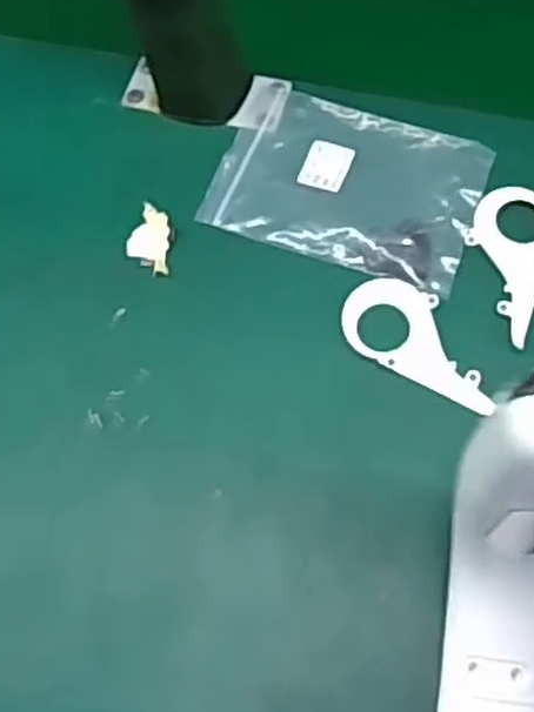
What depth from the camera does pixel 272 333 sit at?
456mm

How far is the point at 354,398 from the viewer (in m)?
0.434

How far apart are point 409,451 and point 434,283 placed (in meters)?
0.094

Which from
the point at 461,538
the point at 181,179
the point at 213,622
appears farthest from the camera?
the point at 181,179

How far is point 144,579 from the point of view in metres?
0.423

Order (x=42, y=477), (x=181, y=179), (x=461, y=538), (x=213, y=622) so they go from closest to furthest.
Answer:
(x=461, y=538) → (x=213, y=622) → (x=42, y=477) → (x=181, y=179)

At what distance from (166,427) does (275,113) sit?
0.199m

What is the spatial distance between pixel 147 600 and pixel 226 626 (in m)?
0.039

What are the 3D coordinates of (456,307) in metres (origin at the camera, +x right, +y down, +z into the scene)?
(0.101, -0.026, 0.451)

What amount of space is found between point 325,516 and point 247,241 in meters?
0.156

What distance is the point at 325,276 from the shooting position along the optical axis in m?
0.465

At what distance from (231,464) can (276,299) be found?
0.293 ft

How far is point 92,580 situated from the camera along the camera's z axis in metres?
0.428

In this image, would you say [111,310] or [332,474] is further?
[111,310]

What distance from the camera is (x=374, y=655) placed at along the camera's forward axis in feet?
1.301

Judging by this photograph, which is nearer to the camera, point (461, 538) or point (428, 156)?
point (461, 538)

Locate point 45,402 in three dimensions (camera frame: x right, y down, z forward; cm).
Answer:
(-11.3, 2.1, 46.5)

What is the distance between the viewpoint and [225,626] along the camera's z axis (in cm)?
40.8

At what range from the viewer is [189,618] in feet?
1.352

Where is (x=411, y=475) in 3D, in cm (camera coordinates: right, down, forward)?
(6.9, 5.5, 41.6)

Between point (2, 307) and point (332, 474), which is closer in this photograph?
point (332, 474)

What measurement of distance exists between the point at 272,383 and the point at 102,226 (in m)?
0.141

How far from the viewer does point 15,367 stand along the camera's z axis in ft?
1.553
